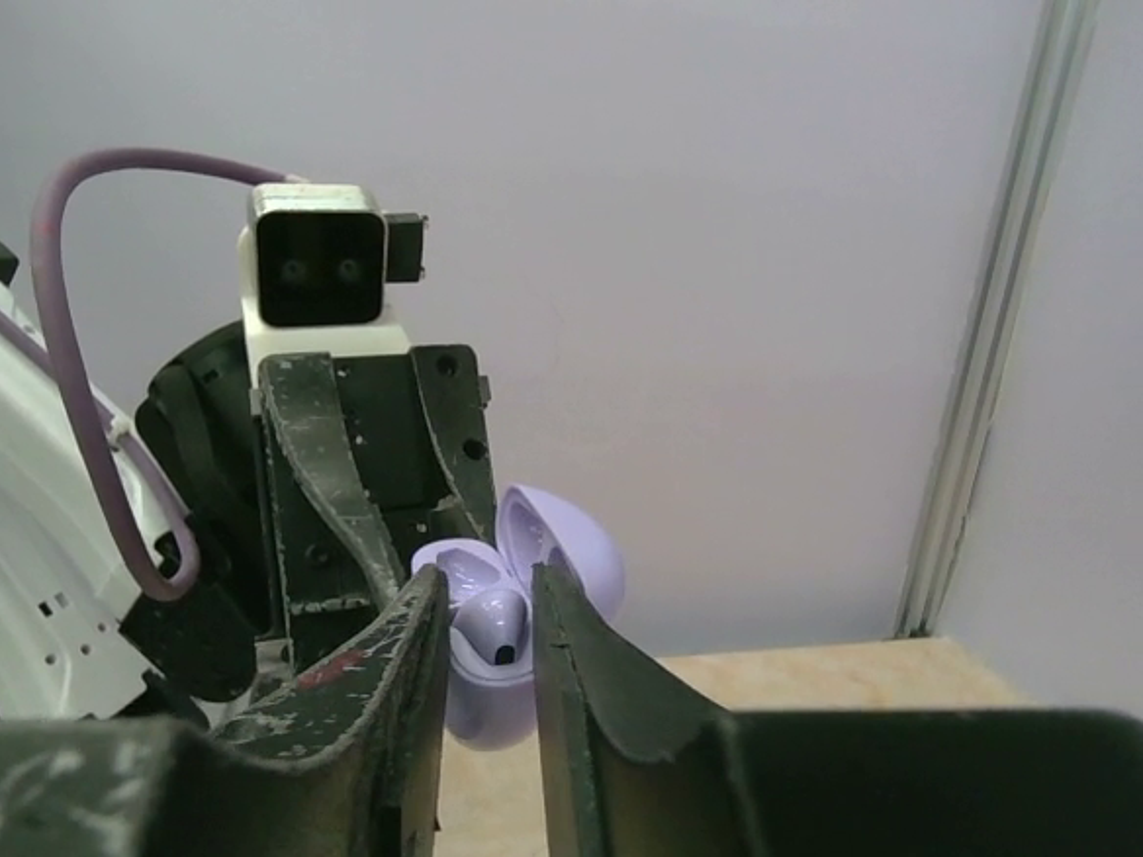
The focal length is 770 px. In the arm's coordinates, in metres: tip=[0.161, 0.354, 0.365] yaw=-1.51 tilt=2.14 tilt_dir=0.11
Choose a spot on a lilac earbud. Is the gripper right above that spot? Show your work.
Lilac earbud: at (492, 627)
Spot straight below the gripper: (495, 602)
Offset right in the picture ~ 0.000 m
Offset up in the picture ~ -0.004 m
Picture right, in the arm's axes = (cos(yaw), sin(yaw)) = (cos(-1.51), sin(-1.51)) = (0.061, -0.998)
Picture up, in the arm's axes = (-sin(yaw), cos(yaw)) = (0.998, 0.061)
Move = offset right * picture right + offset up * picture up = 0.000 * (0.061, -0.998) + (-0.004) * (0.998, 0.061) = (-0.004, 0.000) m
New position = tip + move = (0.161, 0.354) + (-0.004, 0.000) = (0.157, 0.354) m
Distance to move = sqrt((-0.004)**2 + 0.000**2) = 0.004 m
Lined up (within 0.02 m)? 0.004 < 0.02, so yes
